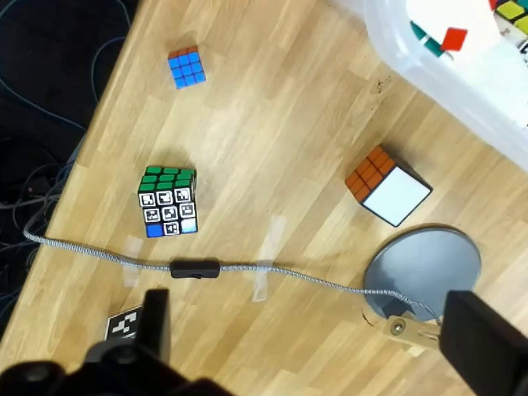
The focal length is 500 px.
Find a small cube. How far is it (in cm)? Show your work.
Location: (386, 187)
Edge pixels: (361, 163), (412, 211)
Span in pixels = sqrt((412 - 361)^2 + (211 - 163)^2) = 70 px
Real span: about 7.5 cm
Depth = focal length * real span / span in pixels = 500 * 7.5 / 70 = 53.6 cm
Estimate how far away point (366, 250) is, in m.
0.63
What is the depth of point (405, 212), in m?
0.54
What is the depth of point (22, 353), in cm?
68.6
